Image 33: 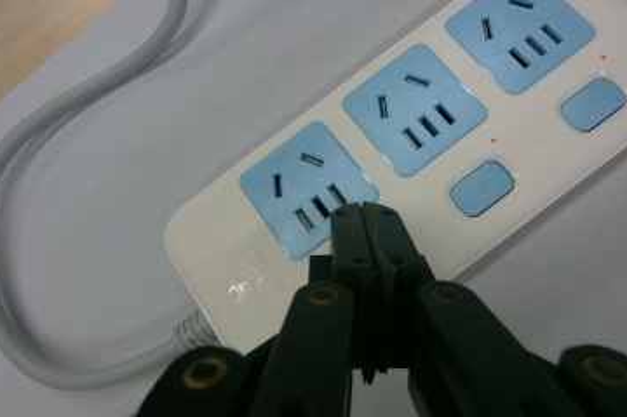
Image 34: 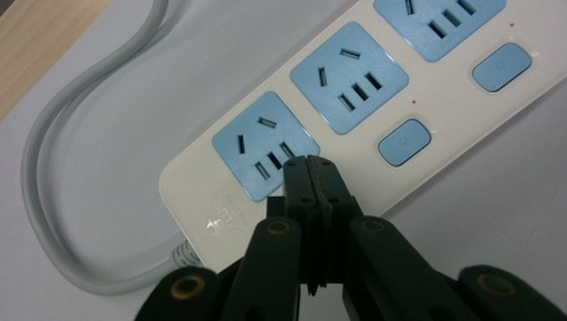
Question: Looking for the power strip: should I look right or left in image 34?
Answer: right

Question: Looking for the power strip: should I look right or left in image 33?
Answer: right

